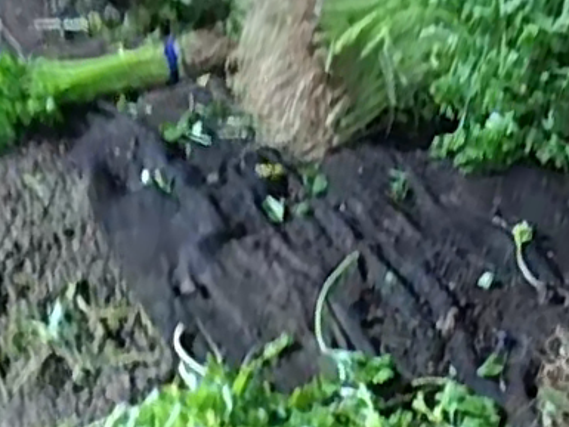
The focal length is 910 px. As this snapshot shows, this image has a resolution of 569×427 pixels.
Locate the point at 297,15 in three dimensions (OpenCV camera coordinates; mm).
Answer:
(22, -295, 1398)

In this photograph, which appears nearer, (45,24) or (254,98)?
(254,98)

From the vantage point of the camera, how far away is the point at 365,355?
0.983m

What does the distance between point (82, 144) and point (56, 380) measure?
1.707 feet

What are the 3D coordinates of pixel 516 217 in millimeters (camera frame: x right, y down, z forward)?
(304, 6, 1174)

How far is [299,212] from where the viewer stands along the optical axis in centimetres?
122.4

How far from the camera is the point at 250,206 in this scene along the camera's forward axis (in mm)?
1220

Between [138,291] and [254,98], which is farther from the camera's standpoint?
[254,98]

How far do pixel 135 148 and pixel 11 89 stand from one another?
0.291m

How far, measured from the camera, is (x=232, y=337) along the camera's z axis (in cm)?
106.3

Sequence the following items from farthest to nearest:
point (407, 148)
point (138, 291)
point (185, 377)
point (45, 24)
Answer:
point (45, 24) → point (407, 148) → point (138, 291) → point (185, 377)

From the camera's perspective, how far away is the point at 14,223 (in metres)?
1.271

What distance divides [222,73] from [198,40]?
7.0cm

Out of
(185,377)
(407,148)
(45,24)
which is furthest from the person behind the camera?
(45,24)

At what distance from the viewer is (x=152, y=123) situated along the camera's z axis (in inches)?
57.56

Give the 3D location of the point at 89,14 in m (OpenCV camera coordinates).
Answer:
(-0.368, -0.375, 1.799)

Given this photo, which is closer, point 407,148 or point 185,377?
point 185,377

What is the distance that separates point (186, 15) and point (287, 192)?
0.608 metres

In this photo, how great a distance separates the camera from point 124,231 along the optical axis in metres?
1.236

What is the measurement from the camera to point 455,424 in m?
0.907

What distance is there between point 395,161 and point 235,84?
349 mm

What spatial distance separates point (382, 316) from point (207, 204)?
0.318 m

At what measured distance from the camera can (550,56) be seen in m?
1.239
